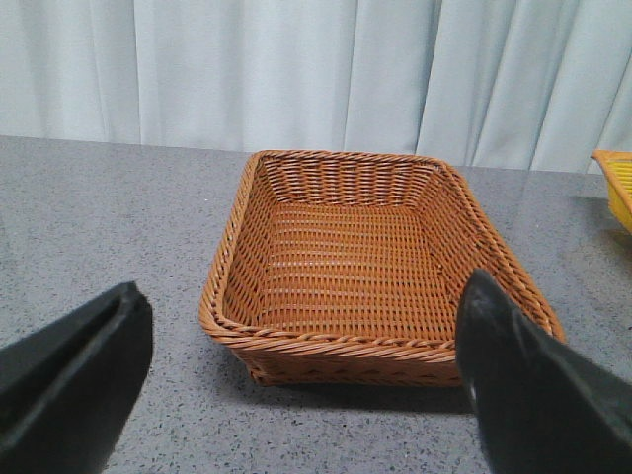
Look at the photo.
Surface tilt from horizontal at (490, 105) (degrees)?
86
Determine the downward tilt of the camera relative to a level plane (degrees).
30
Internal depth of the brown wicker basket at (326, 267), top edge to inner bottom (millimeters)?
57
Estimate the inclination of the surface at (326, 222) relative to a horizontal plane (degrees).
1
